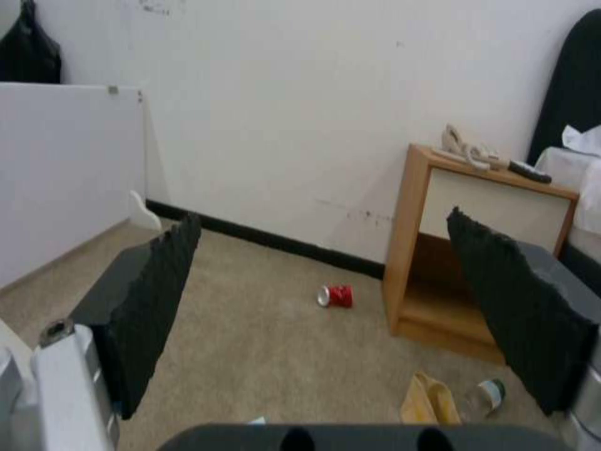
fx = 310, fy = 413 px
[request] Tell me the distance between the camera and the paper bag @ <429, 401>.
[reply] 28.0 in
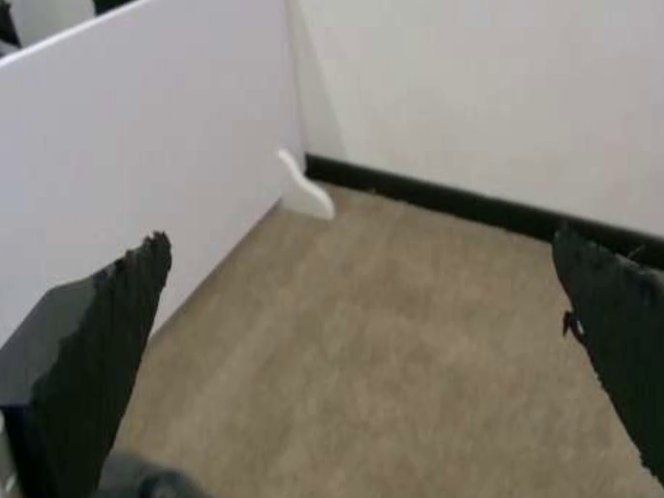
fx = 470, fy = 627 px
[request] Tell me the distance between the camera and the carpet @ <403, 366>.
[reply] 29.4 in
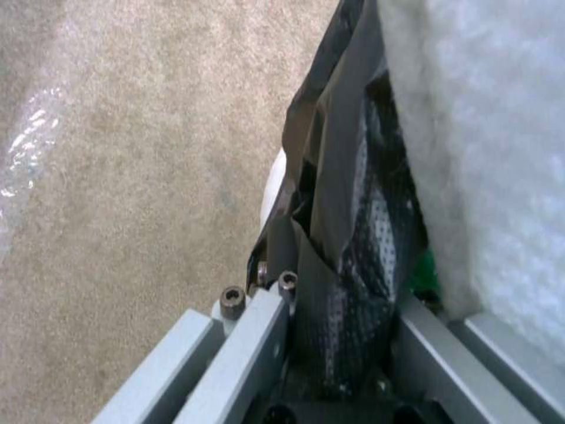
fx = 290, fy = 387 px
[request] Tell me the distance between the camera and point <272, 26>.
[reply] 22.7 in
